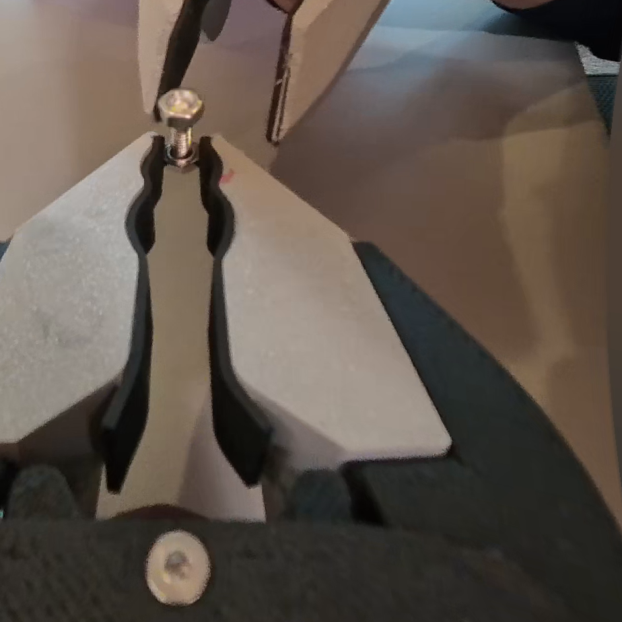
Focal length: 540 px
What's the range from the camera to the surface at (272,402)? I need it in cm. A rough figure will do. Answer in a sentence.
The estimated depth of the surface at (272,402) from the camera is 7 cm.
What's the range from the camera to the surface at (533,314)? I need it in cm. A rough figure will do. Answer in a sentence.
The estimated depth of the surface at (533,314) from the camera is 24 cm.
What's the range from the camera to the surface at (192,485)? I need it in cm. A rough figure will do. Answer in a sentence.
The estimated depth of the surface at (192,485) from the camera is 18 cm.
